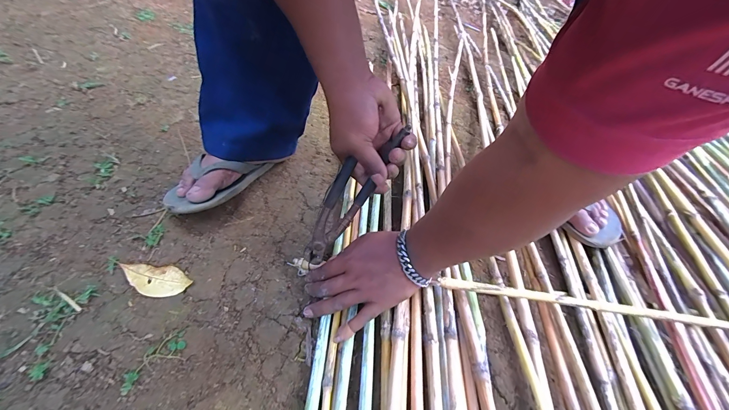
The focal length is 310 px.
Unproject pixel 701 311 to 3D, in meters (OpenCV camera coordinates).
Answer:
(0.503, 0.159, 0.466)

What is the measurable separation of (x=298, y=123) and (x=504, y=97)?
618 mm

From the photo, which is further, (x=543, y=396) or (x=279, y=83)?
(x=279, y=83)

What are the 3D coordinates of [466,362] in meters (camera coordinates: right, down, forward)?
(0.127, 0.197, 0.390)

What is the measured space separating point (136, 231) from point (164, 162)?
0.16m

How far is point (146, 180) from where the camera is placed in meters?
0.55

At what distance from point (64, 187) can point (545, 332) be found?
78.7 cm

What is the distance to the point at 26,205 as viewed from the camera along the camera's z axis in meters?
0.49

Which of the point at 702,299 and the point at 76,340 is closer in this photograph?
the point at 76,340

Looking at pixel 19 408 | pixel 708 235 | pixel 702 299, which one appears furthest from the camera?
pixel 708 235

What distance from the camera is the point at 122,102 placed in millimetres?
697

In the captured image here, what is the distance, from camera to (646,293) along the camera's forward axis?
51.9 centimetres

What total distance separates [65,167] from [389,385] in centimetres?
64.8

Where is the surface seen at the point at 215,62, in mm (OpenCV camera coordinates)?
(-203, -194, 427)

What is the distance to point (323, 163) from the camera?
2.104 feet

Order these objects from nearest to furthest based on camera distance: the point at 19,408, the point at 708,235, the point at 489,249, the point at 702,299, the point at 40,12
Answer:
the point at 489,249 → the point at 19,408 → the point at 702,299 → the point at 708,235 → the point at 40,12

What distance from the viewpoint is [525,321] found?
43.0 centimetres

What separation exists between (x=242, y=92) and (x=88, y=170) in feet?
1.11

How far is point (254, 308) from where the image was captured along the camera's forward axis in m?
0.41

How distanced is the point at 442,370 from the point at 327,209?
24.2 cm

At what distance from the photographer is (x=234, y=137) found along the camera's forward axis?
491 millimetres

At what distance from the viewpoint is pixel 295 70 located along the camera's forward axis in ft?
1.47

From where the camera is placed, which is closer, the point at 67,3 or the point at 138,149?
the point at 138,149
